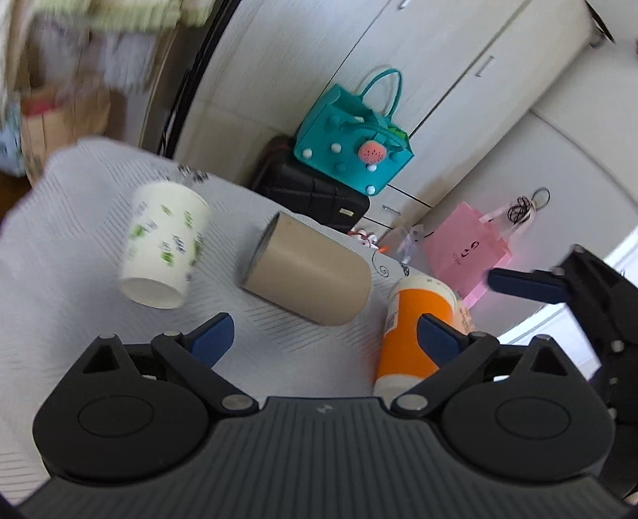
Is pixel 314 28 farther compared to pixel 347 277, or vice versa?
pixel 314 28

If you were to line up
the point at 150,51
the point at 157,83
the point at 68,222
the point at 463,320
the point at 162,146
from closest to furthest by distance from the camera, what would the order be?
the point at 68,222 < the point at 463,320 < the point at 150,51 < the point at 157,83 < the point at 162,146

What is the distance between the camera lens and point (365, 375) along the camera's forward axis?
289 mm

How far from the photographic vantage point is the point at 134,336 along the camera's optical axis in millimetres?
186

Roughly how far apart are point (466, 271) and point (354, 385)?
79.5 centimetres

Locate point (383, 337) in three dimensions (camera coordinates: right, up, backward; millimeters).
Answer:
(67, -100, -311)

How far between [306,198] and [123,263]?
703 millimetres

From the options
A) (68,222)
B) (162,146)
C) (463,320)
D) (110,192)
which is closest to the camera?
(68,222)

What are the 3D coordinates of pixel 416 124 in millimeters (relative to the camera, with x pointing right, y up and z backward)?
(332, 425, -946)

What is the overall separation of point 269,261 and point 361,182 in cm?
68.4

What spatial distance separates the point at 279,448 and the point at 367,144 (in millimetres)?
773

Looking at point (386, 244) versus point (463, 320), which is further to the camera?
point (386, 244)

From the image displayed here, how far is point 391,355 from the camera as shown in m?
0.273

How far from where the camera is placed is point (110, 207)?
233 mm

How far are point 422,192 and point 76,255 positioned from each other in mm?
1214

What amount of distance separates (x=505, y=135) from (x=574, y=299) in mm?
1195

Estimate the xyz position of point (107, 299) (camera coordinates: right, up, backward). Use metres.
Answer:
(-0.169, -0.042, -0.188)

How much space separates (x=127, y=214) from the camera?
9.46 inches

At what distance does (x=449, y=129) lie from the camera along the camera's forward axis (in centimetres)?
96.6

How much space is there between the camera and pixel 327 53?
2.408ft

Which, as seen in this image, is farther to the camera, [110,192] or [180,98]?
[180,98]

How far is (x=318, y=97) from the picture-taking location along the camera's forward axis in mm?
843

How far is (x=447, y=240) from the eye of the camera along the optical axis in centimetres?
103.7
